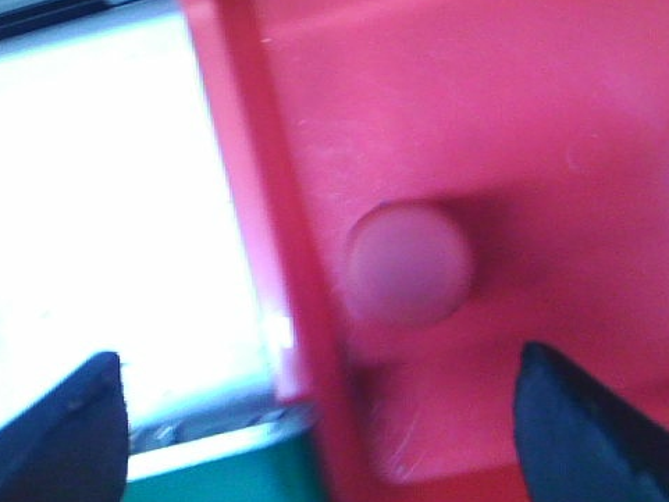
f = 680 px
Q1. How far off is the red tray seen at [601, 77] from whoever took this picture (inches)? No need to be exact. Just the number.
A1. 10

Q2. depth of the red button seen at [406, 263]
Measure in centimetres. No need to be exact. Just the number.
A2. 19

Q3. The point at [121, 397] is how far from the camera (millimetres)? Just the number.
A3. 111

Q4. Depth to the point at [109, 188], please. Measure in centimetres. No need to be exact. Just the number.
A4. 28

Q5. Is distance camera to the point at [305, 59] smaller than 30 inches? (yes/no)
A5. Yes.

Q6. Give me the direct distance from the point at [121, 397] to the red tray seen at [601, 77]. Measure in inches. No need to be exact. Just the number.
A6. 9

